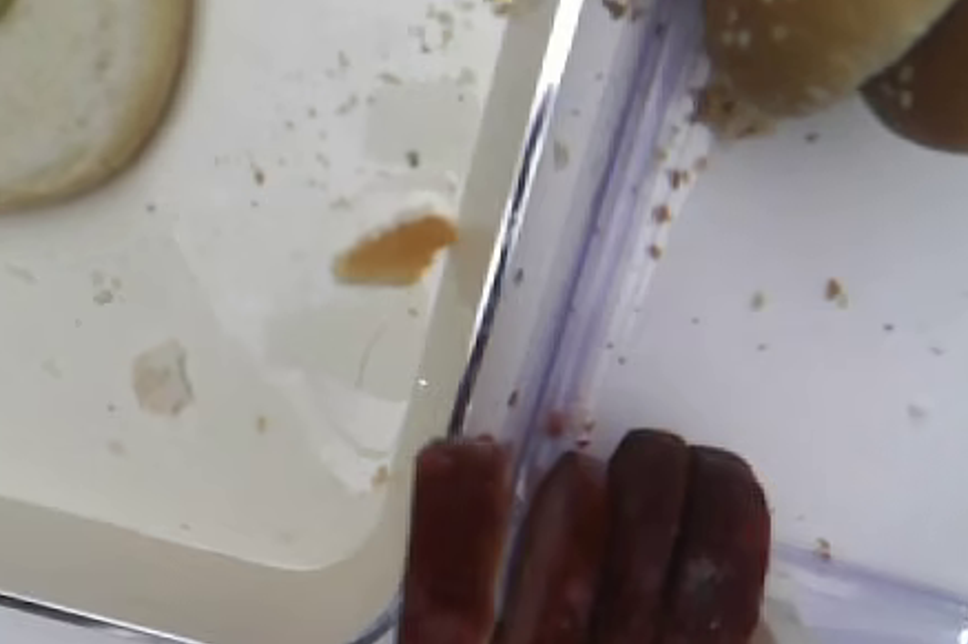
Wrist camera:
In the real scene, the tray near (45, 505) and the orange crumb near (395, 251) are separated by 9.0 cm, point to point.
A grasp on the orange crumb near (395, 251) requires a jaw opening of about 1.2 cm.
The range from the camera to the orange crumb near (395, 251) is 20.0 cm.
Measured along its longest side, the orange crumb near (395, 251) is about 2.4 cm.
In camera coordinates, the tray near (45, 505) has a depth of 22.3 cm.
